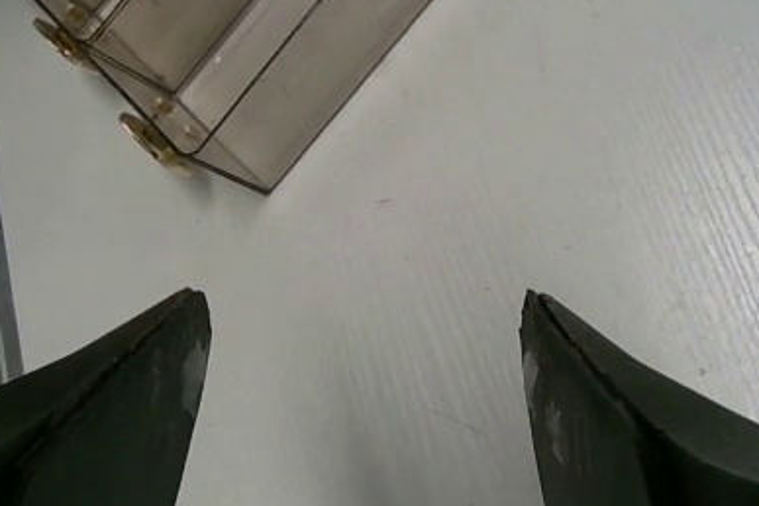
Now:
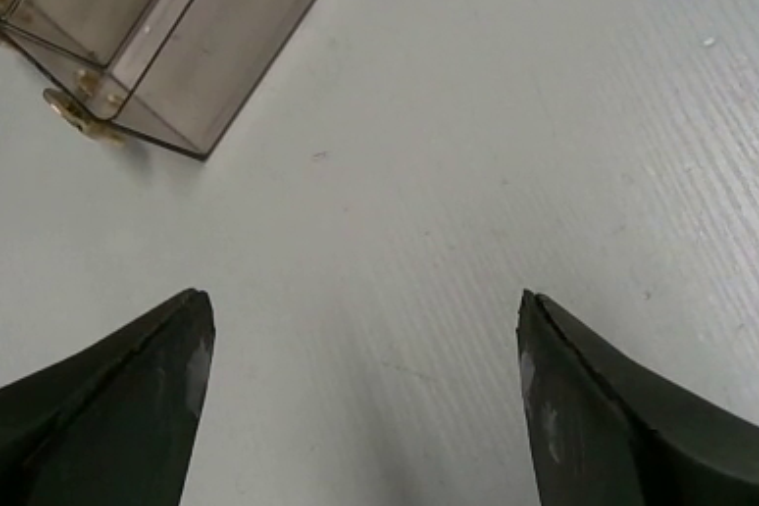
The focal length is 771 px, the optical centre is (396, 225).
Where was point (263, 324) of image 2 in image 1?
[315, 362]
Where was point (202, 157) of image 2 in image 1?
[266, 192]
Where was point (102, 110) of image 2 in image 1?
[182, 142]
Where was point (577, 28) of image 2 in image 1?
[649, 105]
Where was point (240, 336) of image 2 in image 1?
[291, 371]
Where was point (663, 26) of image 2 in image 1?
[734, 113]
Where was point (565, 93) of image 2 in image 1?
[633, 167]
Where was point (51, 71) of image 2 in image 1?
[133, 97]
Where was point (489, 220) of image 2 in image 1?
[549, 283]
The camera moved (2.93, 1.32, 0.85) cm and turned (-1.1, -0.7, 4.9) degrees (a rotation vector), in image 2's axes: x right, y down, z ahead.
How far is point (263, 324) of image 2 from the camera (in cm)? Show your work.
Match in image 1: (315, 362)
Lens distortion: small
Without the rotation = (315, 362) rotated by (1.1, 0.7, -4.9) degrees = (336, 353)
Disparity in x = 336 − 263 = 73 px
Pixels from centre = 336 − 396 = -60 px
Depth = (focal length × move right − pixels from centre × move ahead) / disparity = (771 × 2.93 − (-60) × 0.85) / 73 = (2259.03 − (-51)) / 73 = 2310.03 / 73 = 31.6 cm
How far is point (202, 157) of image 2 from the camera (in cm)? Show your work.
Match in image 1: (266, 192)
Lens distortion: small
Without the rotation = (266, 192) rotated by (1.1, 0.7, -4.9) degrees = (273, 188)
Disparity in x = 273 − 202 = 71 px
Pixels from centre = 273 − 396 = -123 px
Depth = (focal length × move right − pixels from centre × move ahead) / disparity = (771 × 2.93 − (-123) × 0.85) / 71 = (2259.03 − (-104.55)) / 71 = 2363.58 / 71 = 33.3 cm
